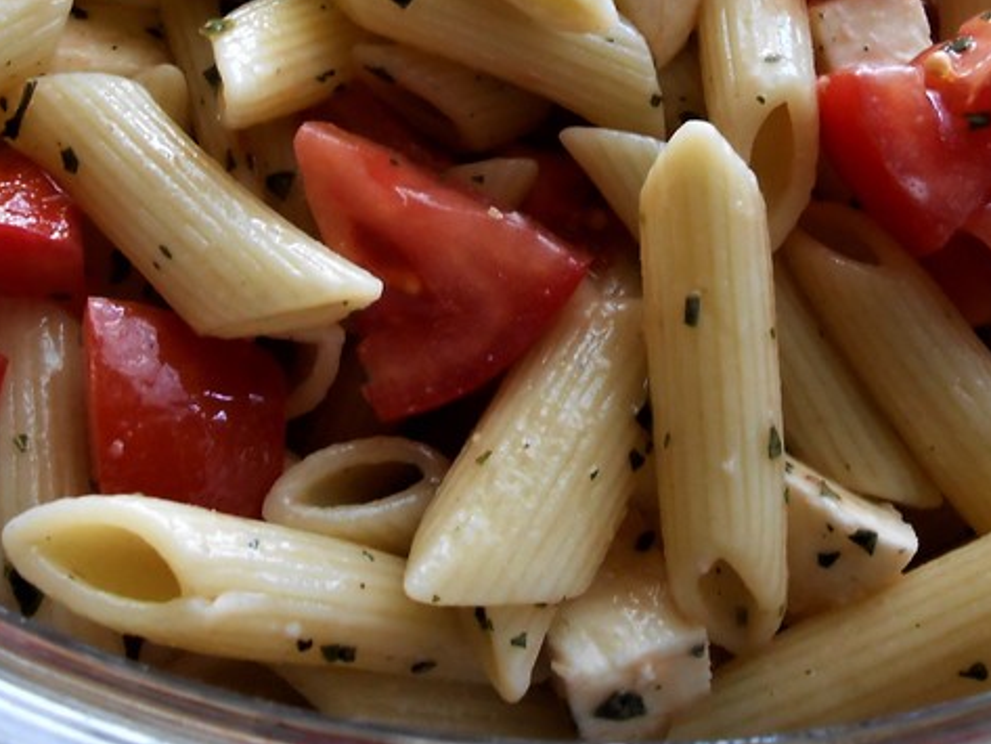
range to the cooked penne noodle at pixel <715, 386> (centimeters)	25.4
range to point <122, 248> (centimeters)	26.8
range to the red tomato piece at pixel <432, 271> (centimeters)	26.1
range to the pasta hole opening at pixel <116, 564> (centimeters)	25.2
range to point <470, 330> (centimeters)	26.1
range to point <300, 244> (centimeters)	26.0
